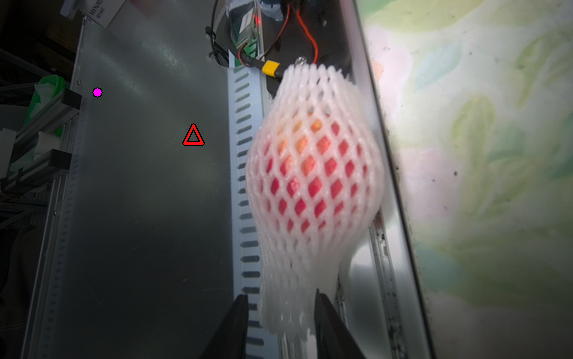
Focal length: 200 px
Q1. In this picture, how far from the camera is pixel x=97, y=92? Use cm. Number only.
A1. 35.8

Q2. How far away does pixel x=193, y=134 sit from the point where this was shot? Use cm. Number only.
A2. 21.4

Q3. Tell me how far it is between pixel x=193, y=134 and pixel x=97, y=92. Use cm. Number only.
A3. 29.6

